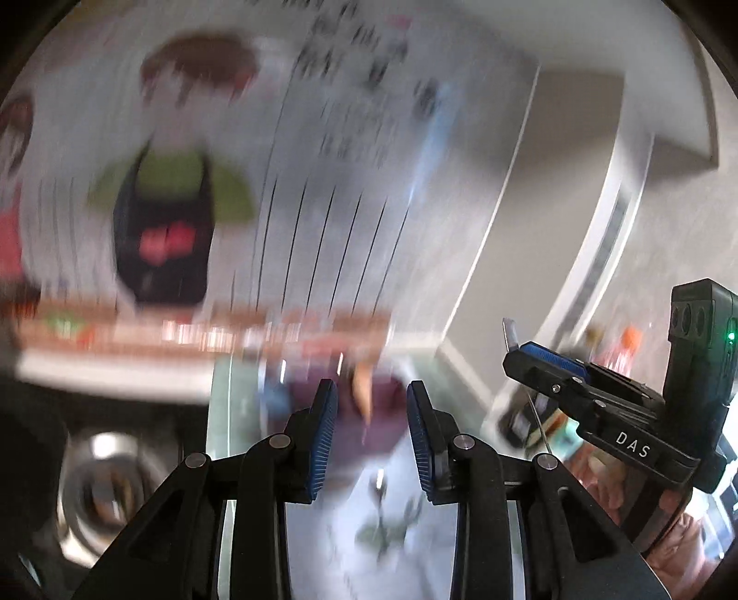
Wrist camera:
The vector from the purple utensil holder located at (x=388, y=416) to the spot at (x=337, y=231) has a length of 26.4 centimeters.
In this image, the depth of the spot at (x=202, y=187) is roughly 29.5 centimeters.
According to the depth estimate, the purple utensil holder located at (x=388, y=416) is 31.9 centimeters from the camera.
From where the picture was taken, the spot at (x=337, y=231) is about 40.3 centimeters away.
